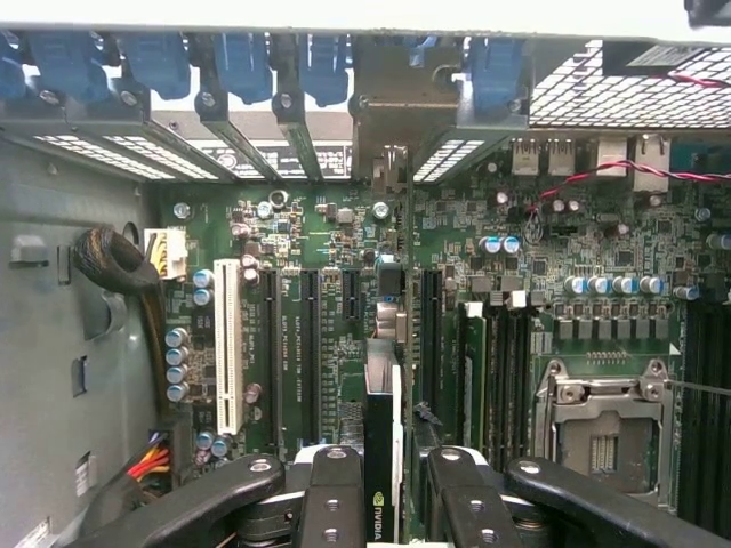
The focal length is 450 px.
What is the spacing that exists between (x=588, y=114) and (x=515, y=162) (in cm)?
4.3

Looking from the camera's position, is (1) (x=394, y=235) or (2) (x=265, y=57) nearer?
(2) (x=265, y=57)

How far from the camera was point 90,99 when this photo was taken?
0.113 meters

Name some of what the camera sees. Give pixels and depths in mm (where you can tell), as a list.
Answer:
- bare CPU socket [603,427]: 238 mm
- gpu [382,427]
- motherboard [308,241]: 229 mm

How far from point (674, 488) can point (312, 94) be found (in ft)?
0.908

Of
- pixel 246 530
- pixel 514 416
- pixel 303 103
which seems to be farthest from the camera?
pixel 514 416

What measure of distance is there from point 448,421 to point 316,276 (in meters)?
0.102

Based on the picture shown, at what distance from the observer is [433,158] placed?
0.533 ft

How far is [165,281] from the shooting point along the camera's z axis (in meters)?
0.226

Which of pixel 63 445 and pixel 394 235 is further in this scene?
pixel 394 235

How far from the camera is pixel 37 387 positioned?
14.7 centimetres

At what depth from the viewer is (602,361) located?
23.8 cm

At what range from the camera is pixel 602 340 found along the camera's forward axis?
0.238 metres

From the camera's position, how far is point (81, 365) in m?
0.171

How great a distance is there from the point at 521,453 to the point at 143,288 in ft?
0.661

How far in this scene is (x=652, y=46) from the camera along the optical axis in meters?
0.088

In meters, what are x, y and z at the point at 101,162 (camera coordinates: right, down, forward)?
(-0.099, -0.044, 0.168)

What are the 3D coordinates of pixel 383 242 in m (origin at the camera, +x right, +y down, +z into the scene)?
(0.009, -0.019, 0.231)
